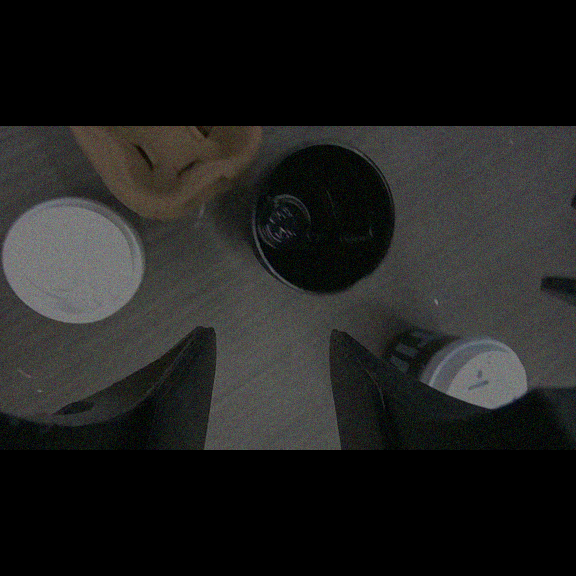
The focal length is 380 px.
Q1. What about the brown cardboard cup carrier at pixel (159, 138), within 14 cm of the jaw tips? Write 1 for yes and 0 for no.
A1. 0

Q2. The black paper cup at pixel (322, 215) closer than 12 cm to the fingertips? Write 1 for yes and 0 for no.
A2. 0

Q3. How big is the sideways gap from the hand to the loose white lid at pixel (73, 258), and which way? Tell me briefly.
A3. Just about 14.1 cm left.

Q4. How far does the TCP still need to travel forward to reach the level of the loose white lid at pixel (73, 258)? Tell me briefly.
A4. Approx. 10.5 cm.

